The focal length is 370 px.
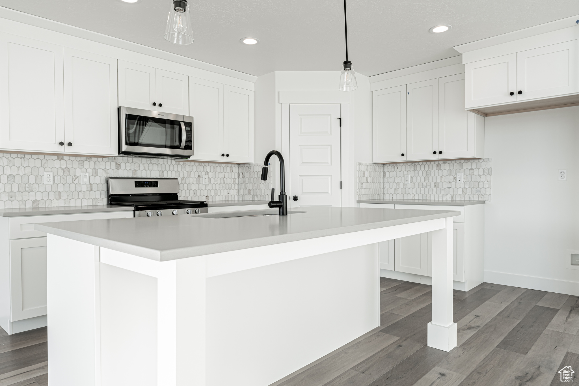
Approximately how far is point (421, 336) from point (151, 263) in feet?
7.01

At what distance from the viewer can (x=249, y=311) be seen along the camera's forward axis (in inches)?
67.8

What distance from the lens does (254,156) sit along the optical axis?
4.53 metres

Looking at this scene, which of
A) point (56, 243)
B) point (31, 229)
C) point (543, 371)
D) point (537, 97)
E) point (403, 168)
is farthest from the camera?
point (403, 168)

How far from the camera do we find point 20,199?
3.03 meters

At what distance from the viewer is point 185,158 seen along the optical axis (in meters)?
3.88

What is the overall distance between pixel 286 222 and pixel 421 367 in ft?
4.11

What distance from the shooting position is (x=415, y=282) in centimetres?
401

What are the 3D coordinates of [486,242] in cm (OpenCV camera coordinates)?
(214, 54, 399)

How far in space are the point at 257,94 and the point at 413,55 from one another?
1816 millimetres

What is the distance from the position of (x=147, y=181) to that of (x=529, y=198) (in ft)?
12.6

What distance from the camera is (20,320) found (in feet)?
8.57

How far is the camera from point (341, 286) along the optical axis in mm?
2268

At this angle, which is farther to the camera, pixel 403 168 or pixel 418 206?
pixel 403 168

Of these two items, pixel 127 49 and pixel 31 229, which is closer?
pixel 31 229

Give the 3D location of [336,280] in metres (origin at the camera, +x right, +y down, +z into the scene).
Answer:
(0.29, 0.53, 2.23)

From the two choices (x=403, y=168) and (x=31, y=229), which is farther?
(x=403, y=168)

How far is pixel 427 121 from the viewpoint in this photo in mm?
4117

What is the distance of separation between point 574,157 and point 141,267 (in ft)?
12.9

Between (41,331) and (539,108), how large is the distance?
15.3 ft

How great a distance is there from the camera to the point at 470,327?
2.67 meters

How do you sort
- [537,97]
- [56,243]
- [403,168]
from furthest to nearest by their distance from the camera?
[403,168], [537,97], [56,243]

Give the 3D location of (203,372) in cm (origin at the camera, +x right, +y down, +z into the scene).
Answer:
(-24, 50, 102)
